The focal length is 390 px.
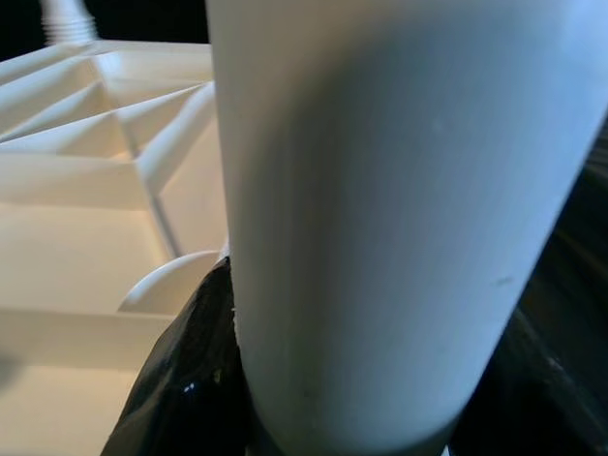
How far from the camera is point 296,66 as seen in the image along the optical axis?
0.137ft

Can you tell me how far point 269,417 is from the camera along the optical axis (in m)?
0.06

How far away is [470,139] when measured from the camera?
4.4cm

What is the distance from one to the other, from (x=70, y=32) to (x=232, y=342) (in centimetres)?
50.2

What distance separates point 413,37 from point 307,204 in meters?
0.02

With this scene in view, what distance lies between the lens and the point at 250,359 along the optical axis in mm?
58

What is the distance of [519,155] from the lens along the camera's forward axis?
4.6 centimetres

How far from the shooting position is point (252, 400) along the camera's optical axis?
0.200 feet

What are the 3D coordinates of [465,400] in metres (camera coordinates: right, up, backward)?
(0.024, -0.026, -0.058)

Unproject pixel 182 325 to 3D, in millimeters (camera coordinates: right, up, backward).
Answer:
(-20, -16, -63)

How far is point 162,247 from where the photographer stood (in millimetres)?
184

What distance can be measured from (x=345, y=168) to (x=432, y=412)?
0.04 metres

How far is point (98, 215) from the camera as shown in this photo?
216 millimetres

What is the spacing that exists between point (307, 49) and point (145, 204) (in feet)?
0.63

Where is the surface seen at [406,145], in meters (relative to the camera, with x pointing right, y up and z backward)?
(0.012, 0.009, -0.044)

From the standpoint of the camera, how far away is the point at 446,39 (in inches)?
1.53
